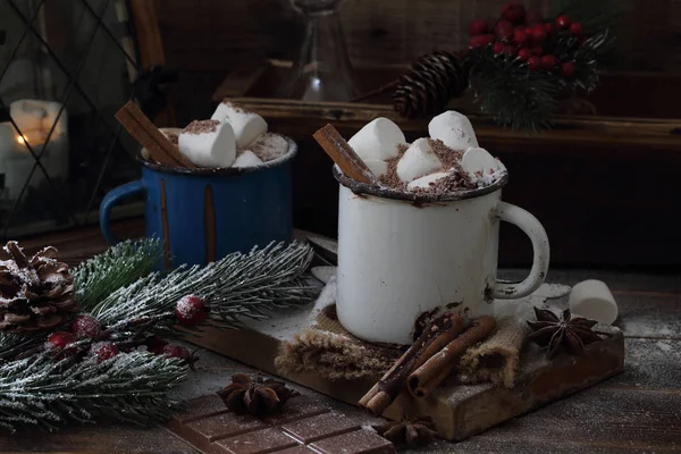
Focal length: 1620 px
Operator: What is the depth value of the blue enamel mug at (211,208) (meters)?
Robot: 0.927 meters.
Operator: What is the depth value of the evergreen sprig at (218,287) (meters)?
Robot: 0.887 meters.
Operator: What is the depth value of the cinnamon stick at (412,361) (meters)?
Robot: 0.816 meters.
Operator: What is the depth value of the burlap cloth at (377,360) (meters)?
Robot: 0.833 meters.
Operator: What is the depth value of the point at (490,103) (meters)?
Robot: 0.989 meters.
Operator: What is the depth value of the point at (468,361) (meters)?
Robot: 0.818 meters.
